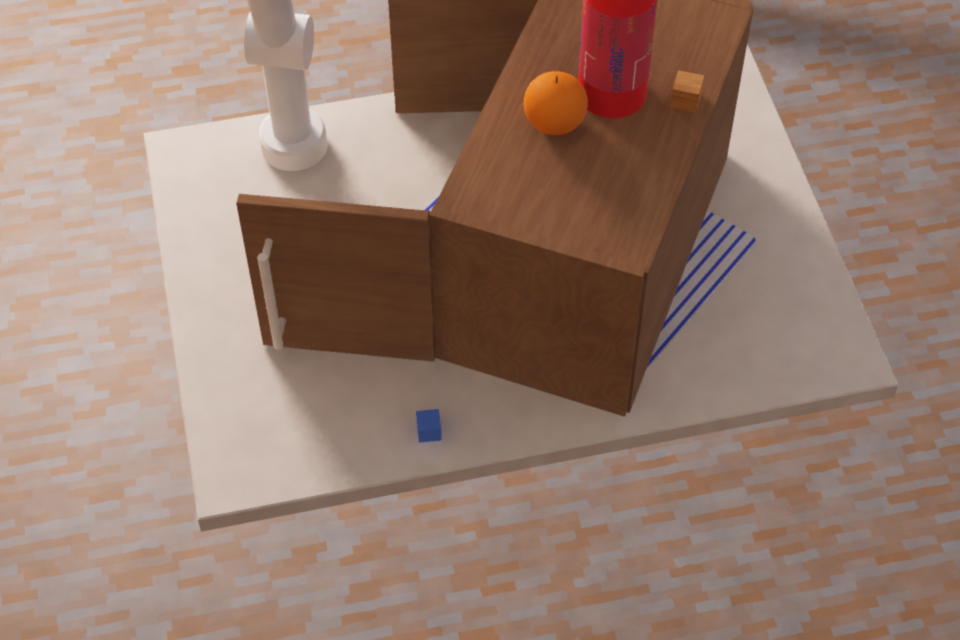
Going straight from point (213, 291) to the block at (428, 425) covers 1 ft.
Going straight from point (335, 538) to point (715, 29) covers 4 ft.
Going straight from point (696, 221) to point (255, 104) covers 5 ft.
The estimated depth of the block at (428, 425) from the camera is 6 ft.
From the viewpoint of this photo, point (213, 291) is 7 ft away.
